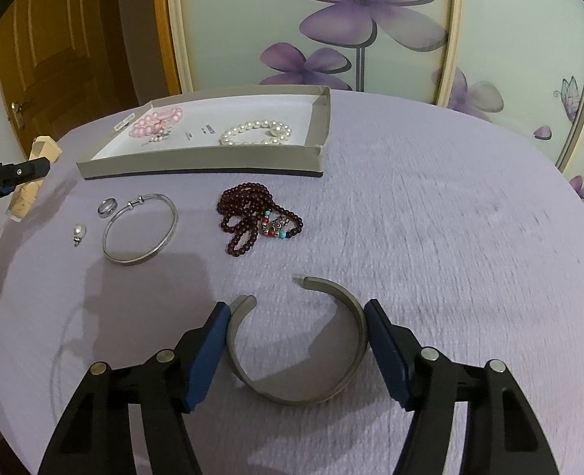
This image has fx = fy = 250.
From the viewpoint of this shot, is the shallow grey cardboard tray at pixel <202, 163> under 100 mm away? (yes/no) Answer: No
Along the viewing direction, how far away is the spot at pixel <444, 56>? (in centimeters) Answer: 49.0 cm
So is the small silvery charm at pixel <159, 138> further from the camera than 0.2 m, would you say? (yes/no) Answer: Yes
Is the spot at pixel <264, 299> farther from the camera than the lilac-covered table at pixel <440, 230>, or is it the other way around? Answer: The lilac-covered table at pixel <440, 230>
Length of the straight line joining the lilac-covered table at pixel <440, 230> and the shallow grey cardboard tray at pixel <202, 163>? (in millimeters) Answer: 199 mm
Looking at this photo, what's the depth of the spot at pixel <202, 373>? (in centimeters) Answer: 6.9 cm
